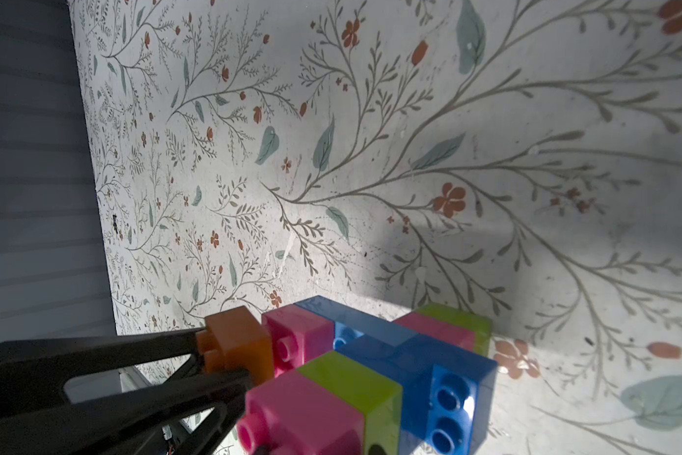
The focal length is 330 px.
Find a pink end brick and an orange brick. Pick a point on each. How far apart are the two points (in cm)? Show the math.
Pink end brick: at (434, 328), depth: about 14.7 cm
Orange brick: at (234, 343), depth: about 12.7 cm
Offset in the image plane: about 8.4 cm
Depth offset = 14.7 - 12.7 = 2.0 cm
Total distance = sqrt(offset in the image plane^2 + depth offset^2) = sqrt(8.4^2 + 2.0^2) = 8.6 cm
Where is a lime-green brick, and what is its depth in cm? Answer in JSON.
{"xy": [372, 394], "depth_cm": 10.1}
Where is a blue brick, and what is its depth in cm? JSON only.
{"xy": [355, 324], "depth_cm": 14.6}
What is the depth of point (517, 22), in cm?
13.2
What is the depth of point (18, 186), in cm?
58.0
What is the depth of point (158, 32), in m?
0.346
